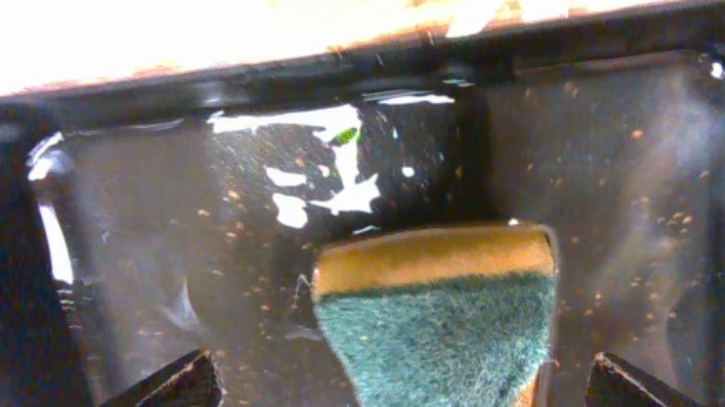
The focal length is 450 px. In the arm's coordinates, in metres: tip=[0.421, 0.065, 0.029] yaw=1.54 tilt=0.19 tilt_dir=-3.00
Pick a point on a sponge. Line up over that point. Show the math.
Sponge: pixel (438, 338)
Going straight down, the gripper lands at: (401, 355)
Error right in the image ≈ 0.008 m
Error up in the image ≈ 0.005 m
Image right, in the arm's axes = (cos(yaw), sin(yaw)) = (cos(1.54), sin(1.54)) = (0.031, 1.000)
Image up, in the arm's axes = (-sin(yaw), cos(yaw)) = (-1.000, 0.031)
Move = error right · image right + error up · image up = 0.008 · (0.031, 1.000) + 0.005 · (-1.000, 0.031) = (-0.005, 0.008) m
Target = tip + move = (0.421, 0.065) + (-0.005, 0.008) = (0.416, 0.073) m
Distance to move = √((-0.005)² + 0.008²) = 0.009 m
Lined up to begin with (within 0.02 m)? 0.009 < 0.02, so yes
